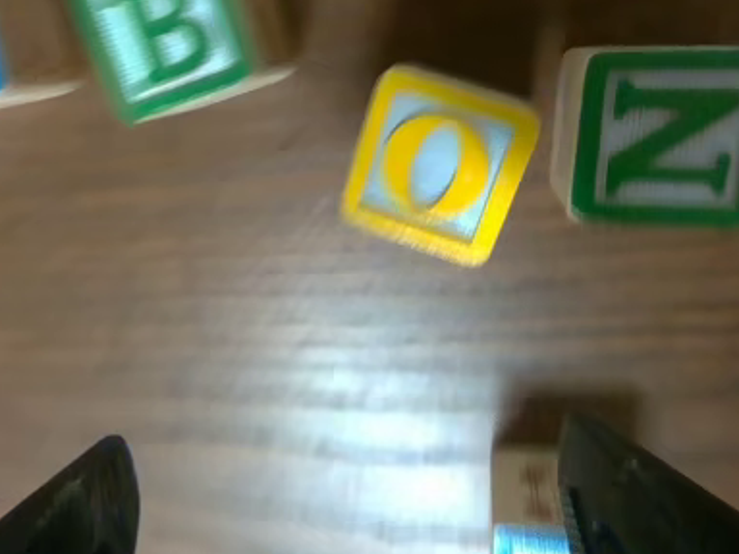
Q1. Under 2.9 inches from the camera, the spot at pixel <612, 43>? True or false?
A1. false

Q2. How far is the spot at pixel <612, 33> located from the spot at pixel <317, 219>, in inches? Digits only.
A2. 3.0

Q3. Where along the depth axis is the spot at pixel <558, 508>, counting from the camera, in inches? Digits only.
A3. 5.7

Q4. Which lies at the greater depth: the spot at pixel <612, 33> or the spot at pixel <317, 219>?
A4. spot at pixel <317, 219>

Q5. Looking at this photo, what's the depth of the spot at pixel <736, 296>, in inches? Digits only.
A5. 5.8

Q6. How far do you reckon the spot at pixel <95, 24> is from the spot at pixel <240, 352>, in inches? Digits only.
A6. 3.6

